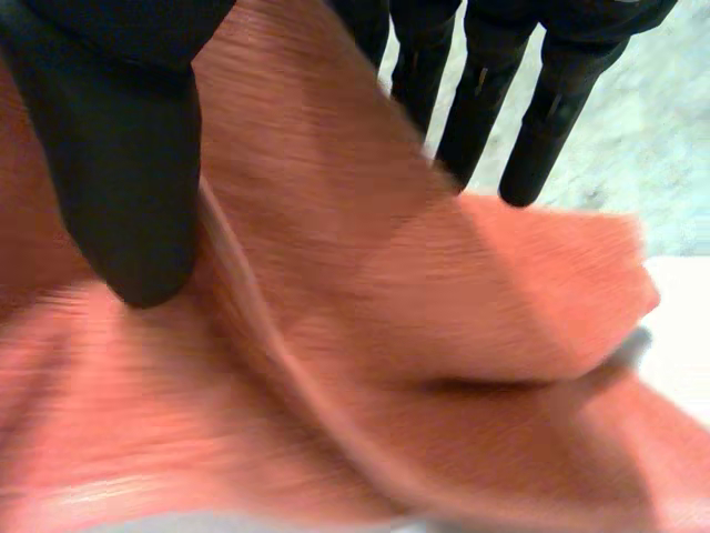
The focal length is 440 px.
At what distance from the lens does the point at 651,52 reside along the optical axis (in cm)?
47.3

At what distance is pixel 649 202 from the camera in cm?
50.5

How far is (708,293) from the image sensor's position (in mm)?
368

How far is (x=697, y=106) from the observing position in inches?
18.45

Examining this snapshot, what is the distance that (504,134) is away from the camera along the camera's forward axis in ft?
1.79

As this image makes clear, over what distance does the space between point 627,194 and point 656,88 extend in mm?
118

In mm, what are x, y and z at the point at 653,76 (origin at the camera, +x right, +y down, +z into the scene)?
(334, -206, 477)

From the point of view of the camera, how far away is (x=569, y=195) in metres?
0.54

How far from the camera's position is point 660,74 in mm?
475

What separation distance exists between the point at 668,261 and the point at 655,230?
3.9 cm

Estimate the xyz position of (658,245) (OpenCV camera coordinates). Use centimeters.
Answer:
(36.2, -2.0, 51.0)

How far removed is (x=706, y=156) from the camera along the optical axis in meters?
0.47

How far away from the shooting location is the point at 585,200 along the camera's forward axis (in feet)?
1.74

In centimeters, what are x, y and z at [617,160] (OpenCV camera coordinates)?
(31.2, -12.0, 50.7)
